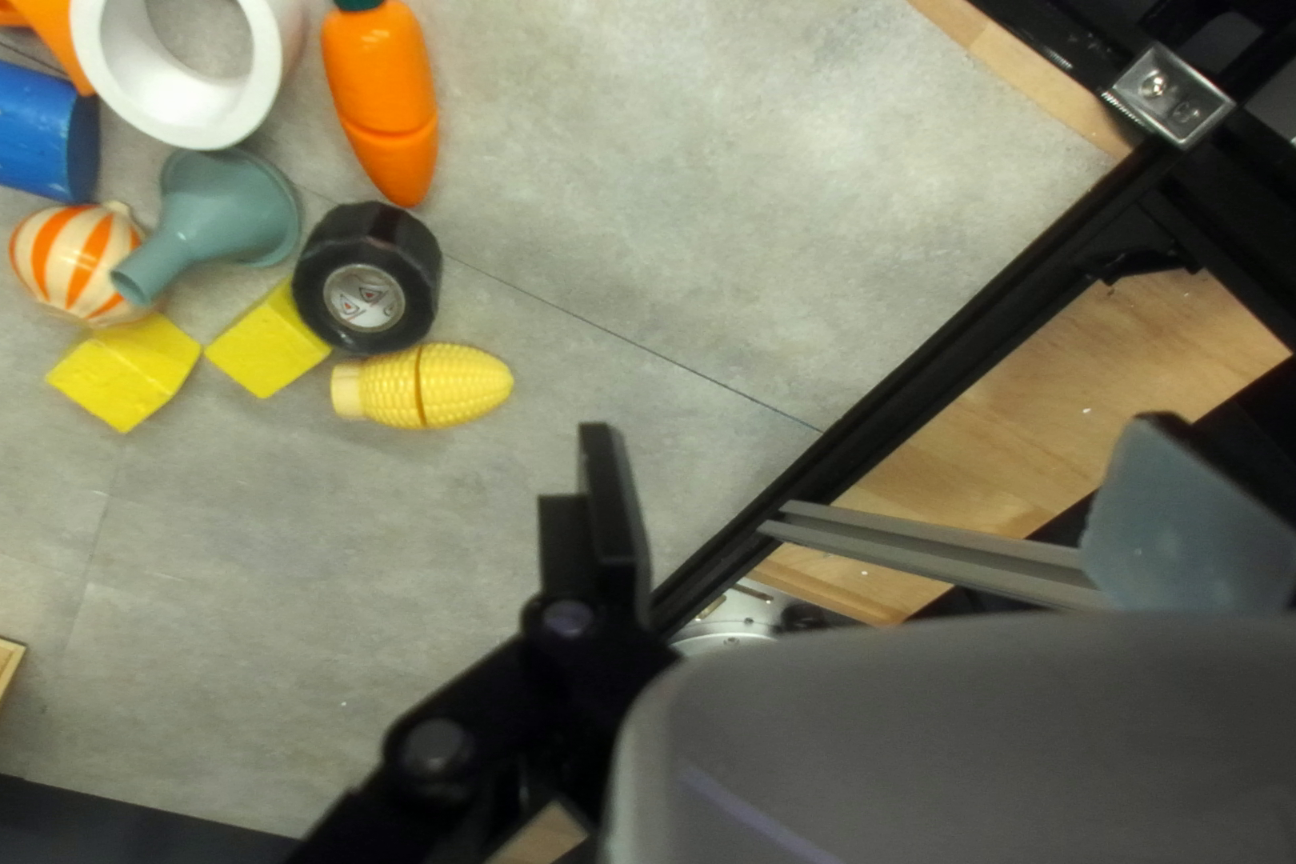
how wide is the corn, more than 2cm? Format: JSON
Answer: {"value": true}
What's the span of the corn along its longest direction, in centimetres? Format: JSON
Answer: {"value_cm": 7.9}
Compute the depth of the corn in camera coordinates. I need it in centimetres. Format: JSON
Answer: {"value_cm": 36.2}
